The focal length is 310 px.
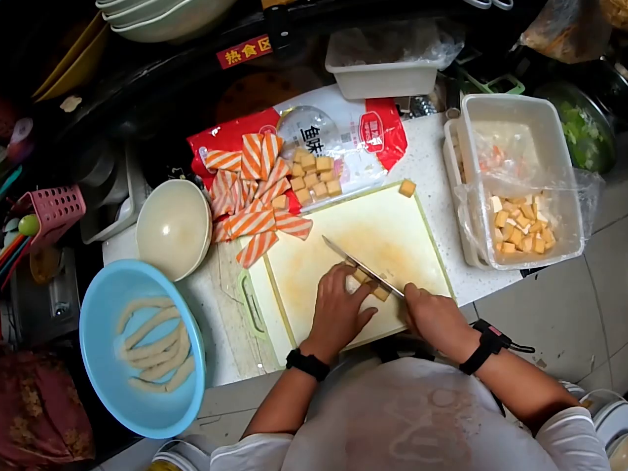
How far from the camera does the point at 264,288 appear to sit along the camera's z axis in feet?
1.836

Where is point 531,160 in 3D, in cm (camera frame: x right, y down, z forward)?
(39.1, -14.7, 44.2)

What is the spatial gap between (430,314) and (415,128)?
0.400 meters

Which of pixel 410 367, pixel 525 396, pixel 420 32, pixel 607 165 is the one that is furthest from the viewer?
pixel 607 165

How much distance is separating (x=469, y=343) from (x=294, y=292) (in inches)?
12.45

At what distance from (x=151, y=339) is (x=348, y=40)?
0.696m

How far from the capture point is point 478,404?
0.256 metres

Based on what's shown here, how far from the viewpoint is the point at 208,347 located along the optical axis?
1.870 ft

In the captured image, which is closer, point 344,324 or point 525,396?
point 525,396

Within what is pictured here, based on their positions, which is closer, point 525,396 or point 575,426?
point 575,426

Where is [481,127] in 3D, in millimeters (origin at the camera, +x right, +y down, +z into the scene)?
(301, -209, 476)

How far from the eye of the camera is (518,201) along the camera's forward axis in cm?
43.9

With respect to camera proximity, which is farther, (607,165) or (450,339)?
(607,165)

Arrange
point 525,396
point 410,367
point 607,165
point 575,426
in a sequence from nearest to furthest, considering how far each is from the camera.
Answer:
point 575,426 → point 525,396 → point 410,367 → point 607,165

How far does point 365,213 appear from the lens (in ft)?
1.834

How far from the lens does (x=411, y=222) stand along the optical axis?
0.539m

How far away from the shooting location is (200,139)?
1.762 ft

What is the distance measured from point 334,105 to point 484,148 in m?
0.286

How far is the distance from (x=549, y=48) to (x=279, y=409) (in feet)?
2.409

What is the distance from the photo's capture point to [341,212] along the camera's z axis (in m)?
0.566

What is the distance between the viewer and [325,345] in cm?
43.8

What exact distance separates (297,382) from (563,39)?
738 millimetres

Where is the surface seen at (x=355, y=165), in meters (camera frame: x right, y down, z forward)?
(0.080, -0.140, 0.597)
